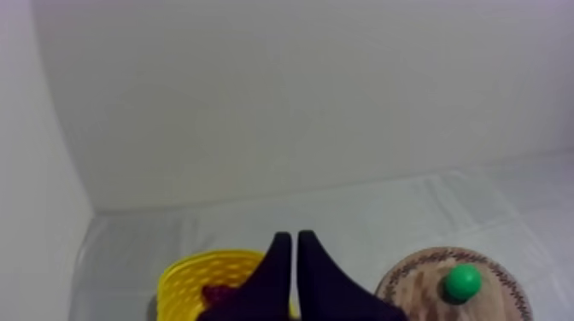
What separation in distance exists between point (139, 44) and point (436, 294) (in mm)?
713

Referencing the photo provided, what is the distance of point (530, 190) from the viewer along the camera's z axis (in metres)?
0.687

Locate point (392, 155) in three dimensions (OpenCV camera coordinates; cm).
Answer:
(25.3, -1.8, 76.3)

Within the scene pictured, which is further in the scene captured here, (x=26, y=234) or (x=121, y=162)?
(x=121, y=162)

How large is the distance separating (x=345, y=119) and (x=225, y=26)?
314 mm

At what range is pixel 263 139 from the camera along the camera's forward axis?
2.277 feet

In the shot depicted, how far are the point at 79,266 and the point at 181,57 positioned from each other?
1.573ft

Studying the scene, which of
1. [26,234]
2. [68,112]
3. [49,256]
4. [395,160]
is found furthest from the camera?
[395,160]

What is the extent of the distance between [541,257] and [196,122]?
781mm

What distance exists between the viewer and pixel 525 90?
0.715 metres

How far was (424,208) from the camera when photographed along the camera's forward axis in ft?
2.272

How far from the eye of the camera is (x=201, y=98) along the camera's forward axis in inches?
24.59

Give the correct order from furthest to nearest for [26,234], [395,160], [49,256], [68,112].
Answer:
[395,160] > [68,112] > [49,256] > [26,234]

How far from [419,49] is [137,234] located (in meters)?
0.738

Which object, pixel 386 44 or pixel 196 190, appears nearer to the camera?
pixel 386 44

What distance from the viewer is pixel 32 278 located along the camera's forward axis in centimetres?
39.1

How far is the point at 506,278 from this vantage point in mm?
501

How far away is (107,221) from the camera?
71.8 centimetres

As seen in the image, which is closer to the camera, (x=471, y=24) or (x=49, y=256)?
(x=49, y=256)

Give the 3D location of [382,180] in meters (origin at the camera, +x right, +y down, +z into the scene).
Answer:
(0.234, 0.042, 0.788)

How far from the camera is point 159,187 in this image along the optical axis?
0.718 metres

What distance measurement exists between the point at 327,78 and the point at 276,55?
11.4cm

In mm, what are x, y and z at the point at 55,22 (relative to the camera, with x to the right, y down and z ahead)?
(-448, -274, 483)
